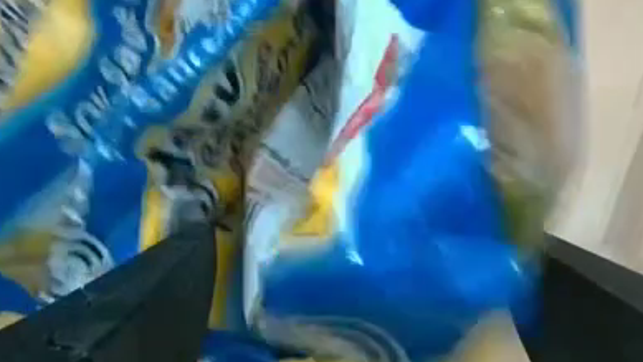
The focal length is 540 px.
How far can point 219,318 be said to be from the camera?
0.365 ft

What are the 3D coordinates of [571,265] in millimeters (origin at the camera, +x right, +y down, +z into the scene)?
(39, 13, 84)

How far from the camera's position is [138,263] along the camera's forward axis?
3.30 inches

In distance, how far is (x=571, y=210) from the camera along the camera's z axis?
183 mm

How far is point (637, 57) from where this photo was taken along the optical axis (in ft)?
0.596

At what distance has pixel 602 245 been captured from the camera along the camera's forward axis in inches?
7.13

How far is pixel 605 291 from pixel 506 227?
1.7cm

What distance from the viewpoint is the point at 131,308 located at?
7.0 cm

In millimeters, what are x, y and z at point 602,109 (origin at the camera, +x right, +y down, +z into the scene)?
(96, -24, 182)

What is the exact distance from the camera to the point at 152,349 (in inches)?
2.98

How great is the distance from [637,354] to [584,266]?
0.055ft

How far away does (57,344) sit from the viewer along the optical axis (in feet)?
0.198

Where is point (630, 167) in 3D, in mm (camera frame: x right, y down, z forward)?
(104, -5, 181)

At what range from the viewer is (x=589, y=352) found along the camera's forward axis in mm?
79
